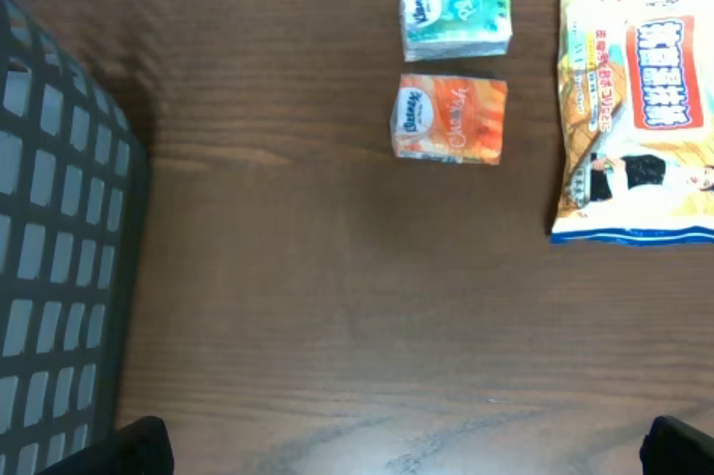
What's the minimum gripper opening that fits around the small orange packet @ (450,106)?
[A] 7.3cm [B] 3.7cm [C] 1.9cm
[A]
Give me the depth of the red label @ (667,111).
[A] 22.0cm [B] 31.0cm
[B]
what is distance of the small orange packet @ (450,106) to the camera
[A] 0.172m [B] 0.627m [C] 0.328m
[C]
